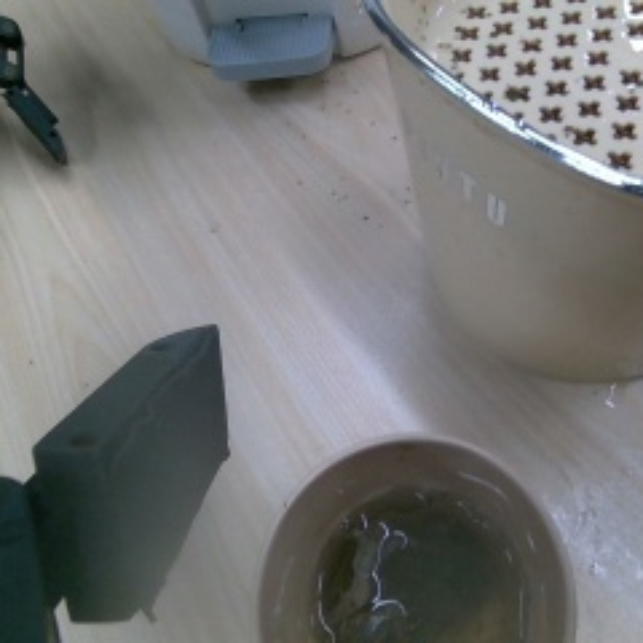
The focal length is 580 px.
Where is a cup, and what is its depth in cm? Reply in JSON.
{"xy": [400, 585], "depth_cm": 17.3}
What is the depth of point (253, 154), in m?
0.32
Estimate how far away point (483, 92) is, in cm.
17.7
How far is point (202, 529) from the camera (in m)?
0.23
